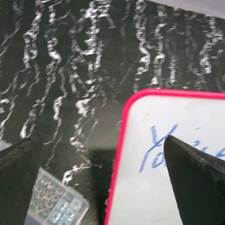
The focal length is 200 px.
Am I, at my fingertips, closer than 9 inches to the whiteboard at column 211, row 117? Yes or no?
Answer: Yes
